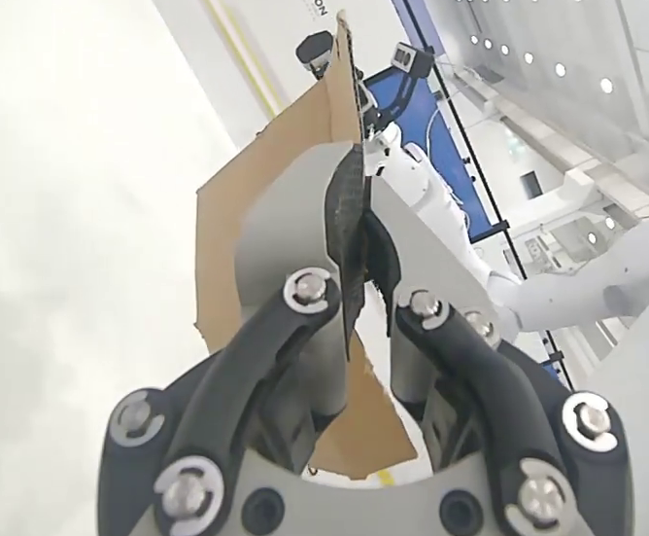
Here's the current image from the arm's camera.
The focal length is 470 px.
Prompt: How far back from the spot at 428,337 is the spot at 583,232 along the optical axis? Round it. Tell me briefly.
Response: The gap is 604 cm.

Prompt: How far back from the spot at 113,54 is the spot at 550,8 along the optical axis? Round it. Tell me briefly.
Response: The gap is 539 cm.

Prompt: How far back from the spot at 42,26 is the spot at 181,44 along the optical axis? Round it. Tell me briefly.
Response: The gap is 180 cm.

